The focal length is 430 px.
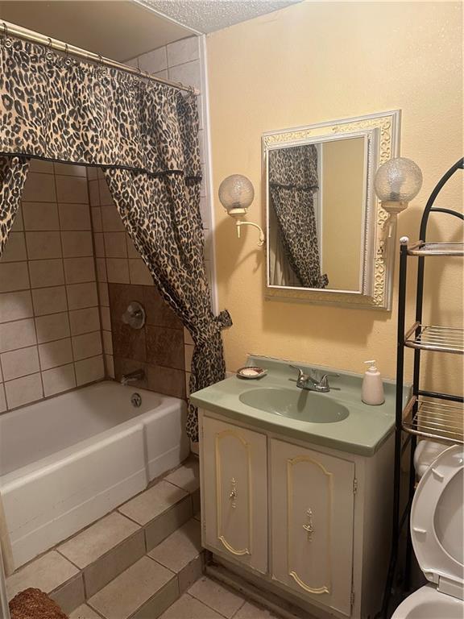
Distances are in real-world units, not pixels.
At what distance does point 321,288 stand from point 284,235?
0.98ft

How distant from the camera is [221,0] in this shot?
5.69 ft

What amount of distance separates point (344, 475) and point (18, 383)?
1.93 metres

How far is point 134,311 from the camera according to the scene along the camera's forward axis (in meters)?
2.67

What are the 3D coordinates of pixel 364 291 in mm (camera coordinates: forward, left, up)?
(1759, -537, 73)

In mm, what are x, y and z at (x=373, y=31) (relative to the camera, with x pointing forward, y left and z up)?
(1605, -523, 1026)

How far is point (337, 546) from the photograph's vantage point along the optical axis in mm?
1528

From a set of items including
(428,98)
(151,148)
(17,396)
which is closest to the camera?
(428,98)

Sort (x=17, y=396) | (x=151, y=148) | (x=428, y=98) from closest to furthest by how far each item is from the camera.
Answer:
1. (x=428, y=98)
2. (x=151, y=148)
3. (x=17, y=396)

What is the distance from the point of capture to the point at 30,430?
255cm

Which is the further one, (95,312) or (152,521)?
(95,312)

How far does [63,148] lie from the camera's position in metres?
1.60

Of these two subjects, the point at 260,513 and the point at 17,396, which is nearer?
the point at 260,513

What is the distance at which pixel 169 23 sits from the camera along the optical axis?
1940 mm

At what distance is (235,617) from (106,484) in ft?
2.68

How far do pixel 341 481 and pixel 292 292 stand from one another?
83 cm

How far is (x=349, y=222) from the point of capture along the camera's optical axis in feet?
5.81

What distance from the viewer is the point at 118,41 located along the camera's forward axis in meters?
2.13

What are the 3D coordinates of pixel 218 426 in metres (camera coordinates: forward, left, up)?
(1.82, 0.06, -0.49)

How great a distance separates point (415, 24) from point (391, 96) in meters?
0.23

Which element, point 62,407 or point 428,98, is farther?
point 62,407

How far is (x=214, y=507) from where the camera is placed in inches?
74.6

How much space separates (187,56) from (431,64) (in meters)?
1.16
